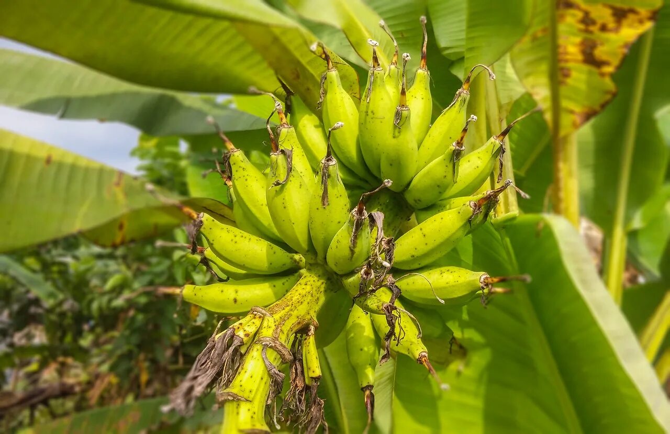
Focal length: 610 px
how far away is the green banana at 400,143 from the camera in this shot
A. 8.5 in
B. 5.4 in
C. 21.1 in
D. 13.4 in
C

Is pixel 40,4 in front of pixel 23,233, as seen from the camera?
A. No
B. Yes
B

Compute the depth of pixel 274,277 in camera coordinates.
A. 22.0 in
B. 43.3 in
A

Depth estimate for the unripe banana at 327,204, please.
A. 19.7 in
B. 13.3 in
A

How distant is the unripe banana at 327,204 from the green banana at 400,143?
A. 1.9 in
B. 3.5 in
B

What distance is pixel 395,168 from the camera at?
A. 21.6 in
B. 11.5 in
C. 40.5 in
A

How far apart, point to point, are pixel 395,168 and pixel 40,4?
A. 8.2 in
B. 14.3 in
C. 4.8 in
B

